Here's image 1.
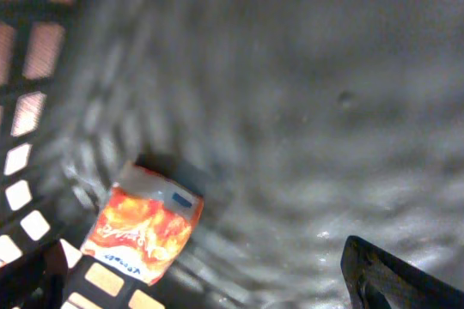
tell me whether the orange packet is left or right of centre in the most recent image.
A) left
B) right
A
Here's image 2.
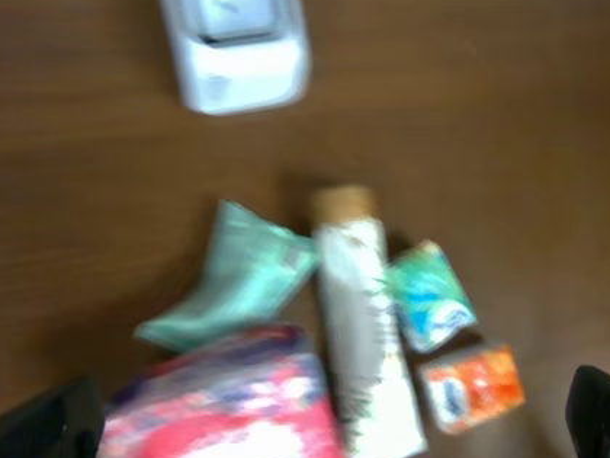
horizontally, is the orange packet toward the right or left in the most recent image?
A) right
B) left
A
